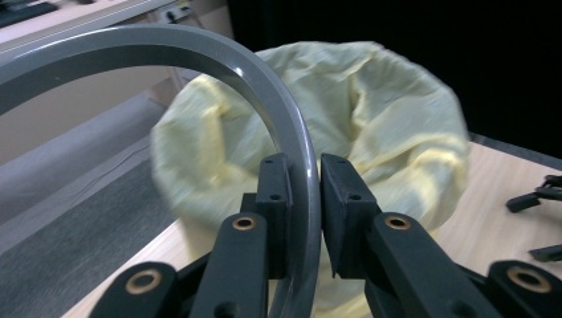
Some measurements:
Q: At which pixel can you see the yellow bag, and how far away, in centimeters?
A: (390, 113), 27.0cm
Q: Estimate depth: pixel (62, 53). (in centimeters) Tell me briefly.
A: 15.4cm, roughly.
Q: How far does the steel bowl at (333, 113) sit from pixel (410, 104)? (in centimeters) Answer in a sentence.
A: The camera can't see the steel bowl from here.
